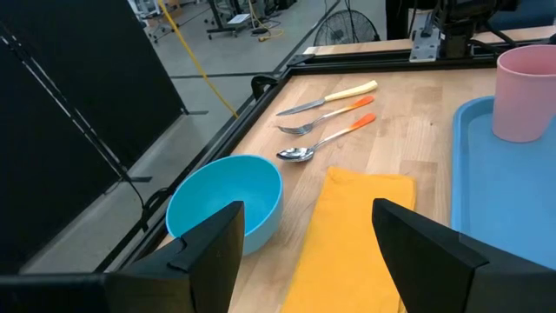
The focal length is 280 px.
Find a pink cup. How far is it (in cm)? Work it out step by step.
Location: (526, 94)
Opposite edges: (524, 46), (524, 142)
Span in pixels = 142 − 46 = 96 px
Real span ≈ 12.3 cm
Depth = focal length × real span / span in pixels = 280 × 12.3 / 96 = 35.9 cm
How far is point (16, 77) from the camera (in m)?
1.511
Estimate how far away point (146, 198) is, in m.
1.810
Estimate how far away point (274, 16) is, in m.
4.419
